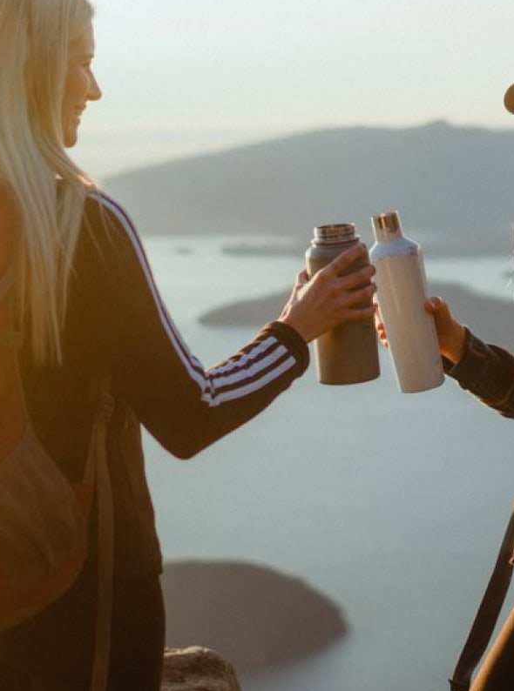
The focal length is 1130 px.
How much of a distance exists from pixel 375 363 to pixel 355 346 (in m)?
0.06

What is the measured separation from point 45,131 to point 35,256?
202 millimetres

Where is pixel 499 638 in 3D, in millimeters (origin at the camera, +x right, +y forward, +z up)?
(498, 2302, -602)

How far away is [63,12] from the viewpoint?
170 centimetres

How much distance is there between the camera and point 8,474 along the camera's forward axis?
167 centimetres

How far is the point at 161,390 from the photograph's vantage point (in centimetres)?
174

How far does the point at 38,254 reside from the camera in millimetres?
1630

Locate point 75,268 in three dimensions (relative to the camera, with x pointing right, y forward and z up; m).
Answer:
(-0.27, 1.67, 0.11)

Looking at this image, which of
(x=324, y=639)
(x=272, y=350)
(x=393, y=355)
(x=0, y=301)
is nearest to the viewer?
(x=0, y=301)

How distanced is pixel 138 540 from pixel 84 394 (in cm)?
25

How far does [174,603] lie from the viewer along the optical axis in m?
23.6

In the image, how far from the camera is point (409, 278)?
2.30m

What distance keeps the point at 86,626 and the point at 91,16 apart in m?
0.94

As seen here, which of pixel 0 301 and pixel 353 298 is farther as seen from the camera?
pixel 353 298

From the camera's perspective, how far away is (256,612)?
24.1 meters

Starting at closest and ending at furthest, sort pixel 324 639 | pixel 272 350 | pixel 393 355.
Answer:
pixel 272 350
pixel 393 355
pixel 324 639

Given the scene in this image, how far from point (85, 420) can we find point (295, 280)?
0.56 metres

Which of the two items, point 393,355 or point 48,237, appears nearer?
point 48,237

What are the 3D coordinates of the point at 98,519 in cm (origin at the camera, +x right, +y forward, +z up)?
(-25, 176, -27)

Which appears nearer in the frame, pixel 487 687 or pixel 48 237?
pixel 48 237

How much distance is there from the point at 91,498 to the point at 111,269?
36 cm

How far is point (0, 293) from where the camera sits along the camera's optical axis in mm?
1634

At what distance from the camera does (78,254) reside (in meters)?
1.67
